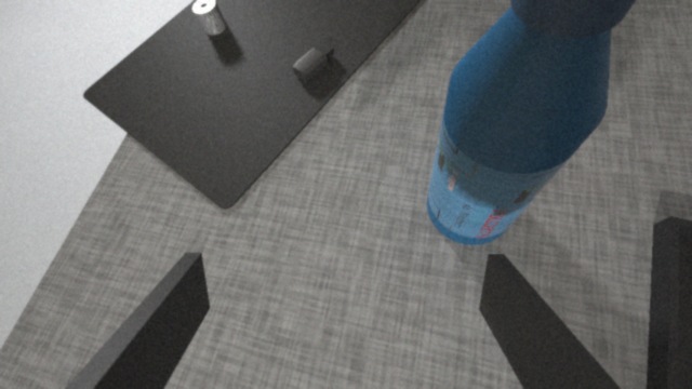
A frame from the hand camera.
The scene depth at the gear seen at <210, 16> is 32 centimetres.
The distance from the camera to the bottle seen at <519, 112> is 11 centimetres.
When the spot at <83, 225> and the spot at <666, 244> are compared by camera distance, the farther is the spot at <83, 225>.
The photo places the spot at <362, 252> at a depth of 22 centimetres.
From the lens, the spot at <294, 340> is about 21 centimetres away.
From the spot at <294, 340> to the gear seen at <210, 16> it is 29 centimetres.
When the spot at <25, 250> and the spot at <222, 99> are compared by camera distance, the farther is the spot at <25, 250>.
